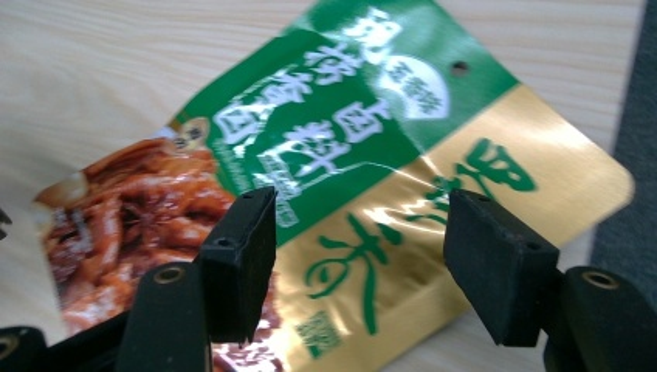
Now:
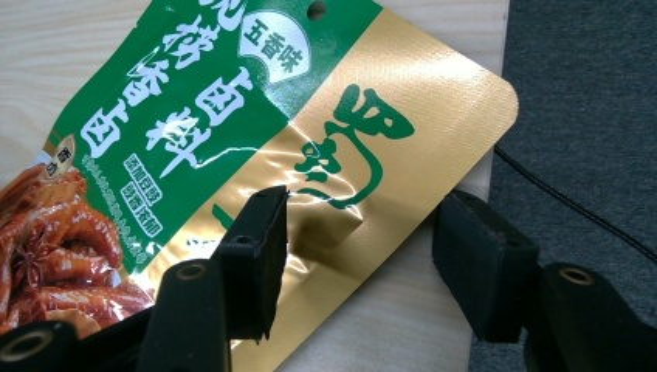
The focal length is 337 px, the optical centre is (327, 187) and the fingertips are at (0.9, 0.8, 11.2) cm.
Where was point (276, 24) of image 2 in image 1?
[420, 70]
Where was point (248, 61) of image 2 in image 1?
[388, 94]
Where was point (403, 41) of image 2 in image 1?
[536, 115]
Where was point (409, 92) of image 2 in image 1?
[536, 156]
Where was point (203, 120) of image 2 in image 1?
[341, 135]
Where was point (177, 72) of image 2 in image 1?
[319, 87]
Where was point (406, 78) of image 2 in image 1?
[535, 145]
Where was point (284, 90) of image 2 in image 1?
[420, 127]
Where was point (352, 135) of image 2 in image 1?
[479, 179]
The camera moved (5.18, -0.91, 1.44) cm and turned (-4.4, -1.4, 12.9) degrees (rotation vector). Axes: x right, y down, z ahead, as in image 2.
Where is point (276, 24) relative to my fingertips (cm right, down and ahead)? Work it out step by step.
Match in image 1: (420, 70)
Lens distortion: small
Without the rotation = (420, 70) rotated by (4.4, 1.4, -12.9) degrees = (399, 20)
Shift in x = 399 − 276 = 123 px
Pixels from centre = 399 − 327 = 72 px
Depth = (focal length × move right − pixels from centre × move ahead) / shift = (337 × 5.18 − 72 × 1.44) / 123 = (1745.66 − 103.68) / 123 = 1641.98 / 123 = 13.3 cm
Right of the camera = (x − centre x) × depth / focal length = (276 − 327) × 13.3 / 337 = -2.0 cm
Down from the camera = (y − centre y) × depth / focal length = (24 − 187) × 13.3 / 337 = -6.4 cm
Offset = (right, down, depth) − fingertips = (-2.0, -6.4, 13.3) − (0.9, 0.8, 11.2) = (-2.9, -7.2, 2.1) cm
Between the fingers? no
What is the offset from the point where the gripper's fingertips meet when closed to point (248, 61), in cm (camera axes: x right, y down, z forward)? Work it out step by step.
Match in image 1: (388, 94)
Lens distortion: small
Without the rotation = (388, 94) rotated by (4.4, 1.4, -12.9) degrees = (372, 53)
Shift in x = 372 − 248 = 124 px
Pixels from centre = 372 − 327 = 45 px
Depth = (focal length × move right − pixels from centre × move ahead) / shift = (337 × 5.18 − 45 × 1.44) / 124 = (1745.66 − 64.8) / 124 = 1680.86 / 124 = 13.6 cm
Right of the camera = (x − centre x) × depth / focal length = (248 − 327) × 13.6 / 337 = -3.2 cm
Down from the camera = (y − centre y) × depth / focal length = (61 − 187) × 13.6 / 337 = -5.1 cm
Offset = (right, down, depth) − fingertips = (-3.2, -5.1, 13.6) − (0.9, 0.8, 11.2) = (-4.1, -5.9, 2.4) cm
Between the fingers? no
